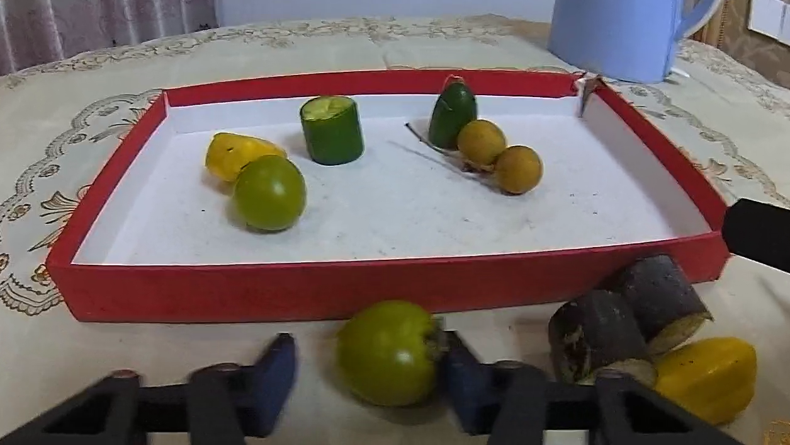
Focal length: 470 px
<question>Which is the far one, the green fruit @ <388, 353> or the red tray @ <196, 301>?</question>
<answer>The red tray</answer>
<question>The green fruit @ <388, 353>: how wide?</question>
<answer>30 mm</answer>
